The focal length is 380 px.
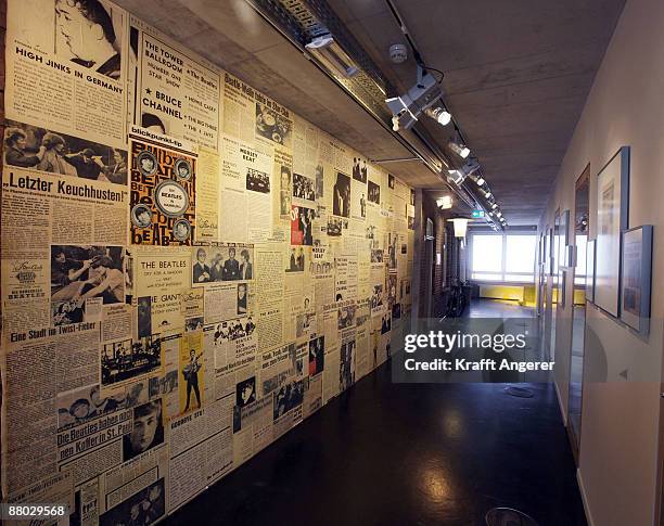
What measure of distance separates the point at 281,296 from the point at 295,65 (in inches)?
60.5

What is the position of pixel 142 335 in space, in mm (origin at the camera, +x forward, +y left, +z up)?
(1843, 909, -349)

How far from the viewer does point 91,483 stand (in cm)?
163

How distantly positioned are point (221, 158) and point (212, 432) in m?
1.61

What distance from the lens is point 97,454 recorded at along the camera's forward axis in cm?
165

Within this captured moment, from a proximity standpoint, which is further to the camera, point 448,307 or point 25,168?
point 448,307

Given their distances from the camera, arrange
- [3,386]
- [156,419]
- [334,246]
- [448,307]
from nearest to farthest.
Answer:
[3,386], [156,419], [334,246], [448,307]

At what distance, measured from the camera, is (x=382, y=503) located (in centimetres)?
217

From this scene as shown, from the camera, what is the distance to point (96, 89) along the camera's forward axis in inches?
64.0

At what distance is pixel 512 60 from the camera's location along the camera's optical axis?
2170 millimetres

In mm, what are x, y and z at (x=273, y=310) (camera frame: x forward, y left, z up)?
(2770, 419, -344)

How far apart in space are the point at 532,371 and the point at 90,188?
196 inches

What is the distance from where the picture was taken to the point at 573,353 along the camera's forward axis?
2.86 meters

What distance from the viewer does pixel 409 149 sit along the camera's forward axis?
3432 mm

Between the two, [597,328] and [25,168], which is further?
[597,328]

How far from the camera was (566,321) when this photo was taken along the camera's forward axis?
3.21 metres

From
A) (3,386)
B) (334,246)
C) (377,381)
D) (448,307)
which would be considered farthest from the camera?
(448,307)

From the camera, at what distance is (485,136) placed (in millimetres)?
3465

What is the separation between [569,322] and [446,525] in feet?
6.26

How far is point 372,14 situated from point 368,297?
9.80 ft

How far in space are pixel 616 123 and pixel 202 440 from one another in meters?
2.66

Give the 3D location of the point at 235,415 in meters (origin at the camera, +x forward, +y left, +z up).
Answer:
(2.43, 0.61, -0.97)

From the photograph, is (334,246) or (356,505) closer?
(356,505)
